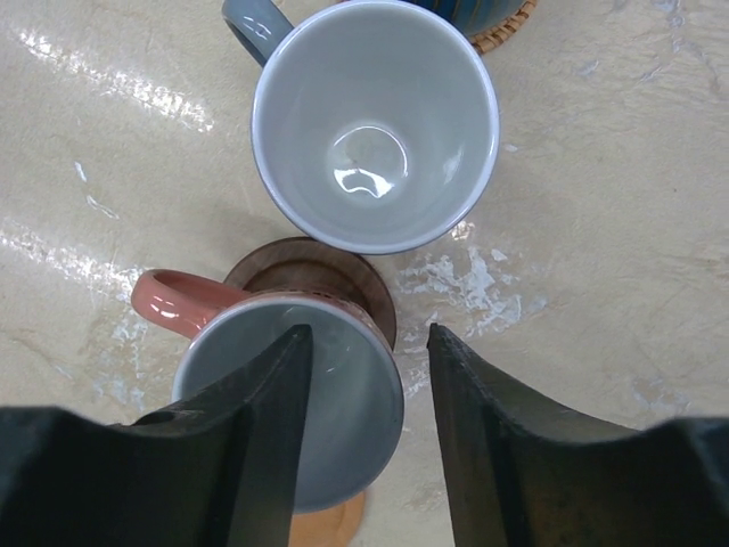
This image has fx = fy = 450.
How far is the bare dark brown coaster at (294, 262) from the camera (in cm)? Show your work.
True span: about 7.2 cm
Opposite edges: (251, 254), (393, 308)
Apparent span = sqrt((393 - 251)^2 + (308 - 254)^2) = 152 px
Distance = focal length * true span / apparent span = 450 * 7.2 / 152 = 21.3 cm
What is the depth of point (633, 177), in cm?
22.3
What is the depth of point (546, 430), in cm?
6.3
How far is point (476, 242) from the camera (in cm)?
22.4
